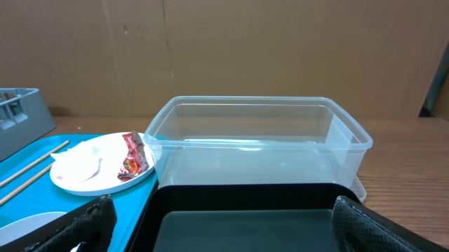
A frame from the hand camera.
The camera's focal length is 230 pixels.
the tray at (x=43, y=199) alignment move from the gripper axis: left 278 mm / down 177 mm
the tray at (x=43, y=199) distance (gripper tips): 383 mm
